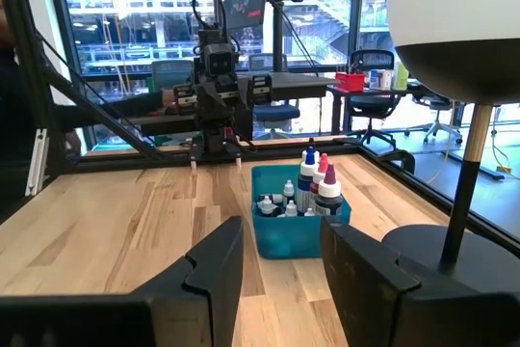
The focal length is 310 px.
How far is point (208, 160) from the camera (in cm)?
73.0
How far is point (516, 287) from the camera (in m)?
0.311
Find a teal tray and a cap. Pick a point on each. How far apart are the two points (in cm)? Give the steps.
Teal tray: pixel (285, 235), depth ≈ 38.7 cm
Cap: pixel (330, 188), depth ≈ 38.2 cm
Gap across the image ≈ 8.0 cm
Depth gap = 38.7 − 38.2 = 0.5 cm
Distance = √(gap across the image² + depth gap²) = √(8.0² + 0.5²) = 8.0 cm
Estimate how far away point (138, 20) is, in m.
3.077
